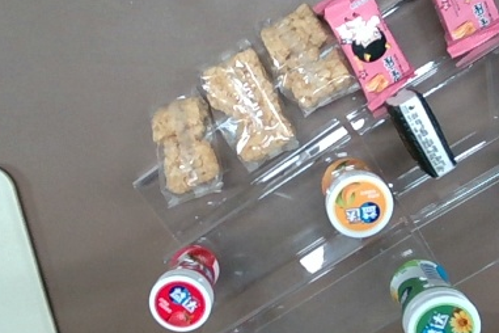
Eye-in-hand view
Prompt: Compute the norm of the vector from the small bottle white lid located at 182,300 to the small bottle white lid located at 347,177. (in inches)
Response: 7.0 in.

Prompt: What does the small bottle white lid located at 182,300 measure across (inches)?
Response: 2.2 in.

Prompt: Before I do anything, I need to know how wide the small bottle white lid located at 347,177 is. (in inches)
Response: 2.3 in.

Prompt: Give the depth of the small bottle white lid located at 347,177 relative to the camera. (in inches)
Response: 16.2 in.

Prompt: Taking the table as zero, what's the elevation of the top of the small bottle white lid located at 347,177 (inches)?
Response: 6.7 in.

